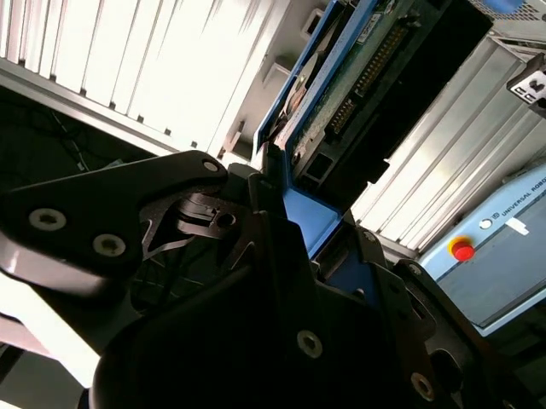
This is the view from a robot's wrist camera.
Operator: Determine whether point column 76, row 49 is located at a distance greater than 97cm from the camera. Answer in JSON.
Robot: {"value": false}
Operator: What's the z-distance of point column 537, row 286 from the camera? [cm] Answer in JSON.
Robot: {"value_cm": 56.5}
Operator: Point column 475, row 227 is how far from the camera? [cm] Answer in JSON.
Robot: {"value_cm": 49.6}
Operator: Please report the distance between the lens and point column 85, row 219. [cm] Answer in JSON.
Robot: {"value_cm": 7.0}
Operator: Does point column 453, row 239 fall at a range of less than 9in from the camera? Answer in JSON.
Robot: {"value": false}
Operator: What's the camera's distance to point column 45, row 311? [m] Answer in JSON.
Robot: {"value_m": 0.064}
